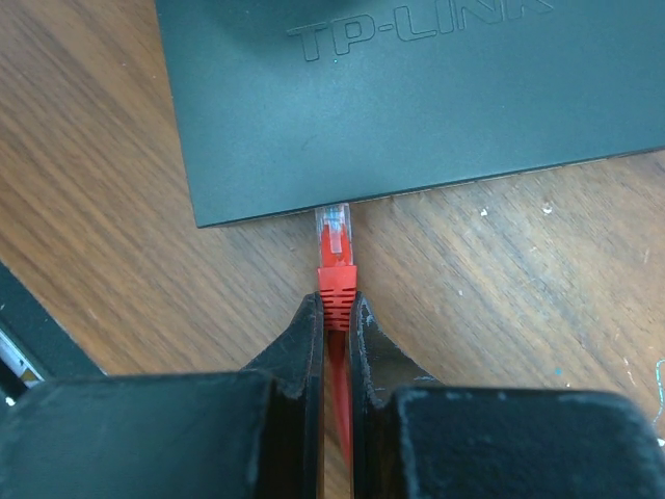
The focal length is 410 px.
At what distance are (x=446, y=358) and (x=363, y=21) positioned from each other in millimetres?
118

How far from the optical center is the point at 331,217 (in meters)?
0.139

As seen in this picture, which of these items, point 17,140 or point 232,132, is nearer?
point 232,132

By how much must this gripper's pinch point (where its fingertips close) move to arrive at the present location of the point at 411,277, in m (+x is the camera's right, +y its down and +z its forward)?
(0.028, -0.010, 0.002)

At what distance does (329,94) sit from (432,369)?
4.10 inches

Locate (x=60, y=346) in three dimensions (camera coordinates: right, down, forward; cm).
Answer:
(-11.7, 3.8, 16.9)

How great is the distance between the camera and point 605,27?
116 millimetres

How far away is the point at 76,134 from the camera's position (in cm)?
15.8

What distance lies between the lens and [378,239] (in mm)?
152

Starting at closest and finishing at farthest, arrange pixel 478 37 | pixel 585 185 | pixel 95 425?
pixel 95 425, pixel 478 37, pixel 585 185

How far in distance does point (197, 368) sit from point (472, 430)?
15.0cm

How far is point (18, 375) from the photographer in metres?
0.172

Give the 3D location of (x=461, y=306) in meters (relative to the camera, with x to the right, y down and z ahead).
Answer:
(0.045, 0.019, 0.151)

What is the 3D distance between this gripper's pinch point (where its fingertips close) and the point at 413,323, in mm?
30

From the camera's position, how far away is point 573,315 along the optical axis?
148 mm

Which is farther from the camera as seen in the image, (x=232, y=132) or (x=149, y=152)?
(x=149, y=152)

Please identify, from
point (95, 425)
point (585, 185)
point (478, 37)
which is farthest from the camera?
point (585, 185)

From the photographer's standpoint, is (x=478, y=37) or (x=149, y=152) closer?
(x=478, y=37)

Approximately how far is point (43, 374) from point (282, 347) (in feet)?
0.450

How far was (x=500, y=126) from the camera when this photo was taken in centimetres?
12.6

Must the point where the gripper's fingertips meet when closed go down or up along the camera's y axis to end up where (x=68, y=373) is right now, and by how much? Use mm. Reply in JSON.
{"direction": "down", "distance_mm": 32}

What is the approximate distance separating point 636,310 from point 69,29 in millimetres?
236

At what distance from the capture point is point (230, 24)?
12.4 cm

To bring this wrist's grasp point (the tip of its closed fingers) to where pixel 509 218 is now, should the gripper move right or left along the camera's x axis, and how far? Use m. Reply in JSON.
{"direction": "right", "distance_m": 0.062}

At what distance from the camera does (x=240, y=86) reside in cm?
12.6

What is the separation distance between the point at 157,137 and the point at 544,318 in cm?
16.0

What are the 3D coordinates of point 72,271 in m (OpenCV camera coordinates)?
(-0.108, 0.006, 0.163)
